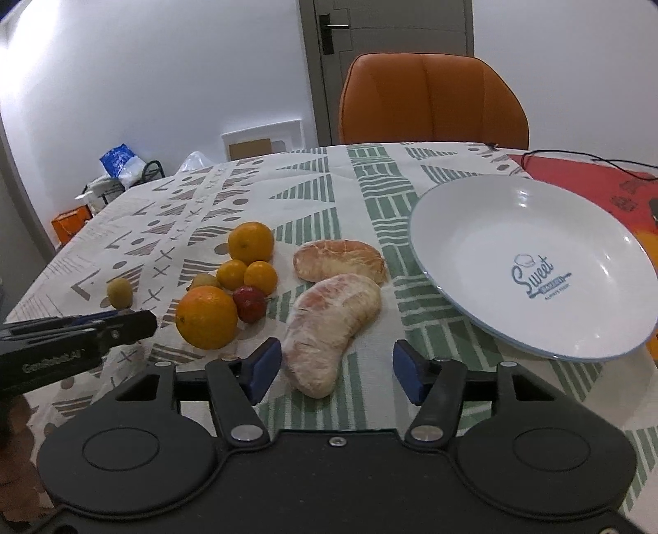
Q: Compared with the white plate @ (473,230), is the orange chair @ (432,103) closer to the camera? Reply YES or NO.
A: NO
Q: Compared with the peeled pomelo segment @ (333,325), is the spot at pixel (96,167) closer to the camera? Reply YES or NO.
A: NO
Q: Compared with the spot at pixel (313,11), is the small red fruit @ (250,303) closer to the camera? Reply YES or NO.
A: YES
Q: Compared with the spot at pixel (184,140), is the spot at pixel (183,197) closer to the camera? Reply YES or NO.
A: YES
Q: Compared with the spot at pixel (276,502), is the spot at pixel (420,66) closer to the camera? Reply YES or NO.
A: NO
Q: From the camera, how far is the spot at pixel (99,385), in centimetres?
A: ~16.2 cm
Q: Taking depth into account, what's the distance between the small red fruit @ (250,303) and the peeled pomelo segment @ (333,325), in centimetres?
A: ~6.2 cm
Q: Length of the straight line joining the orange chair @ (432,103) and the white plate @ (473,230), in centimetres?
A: ~56.3 cm
